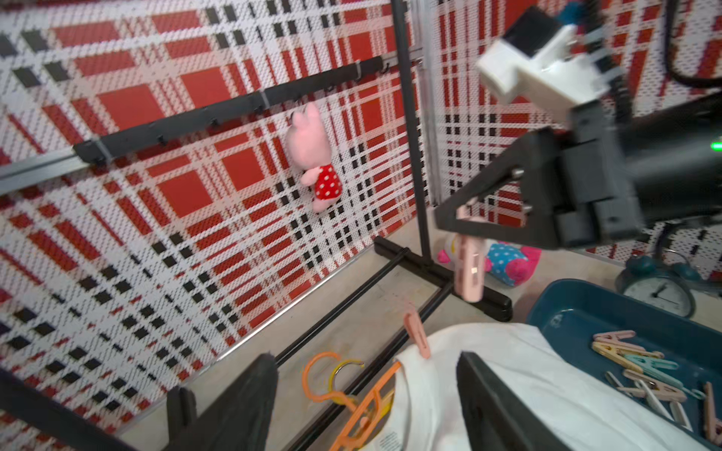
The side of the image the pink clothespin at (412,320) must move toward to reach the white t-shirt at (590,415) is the right.
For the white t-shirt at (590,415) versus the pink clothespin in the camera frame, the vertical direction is down.
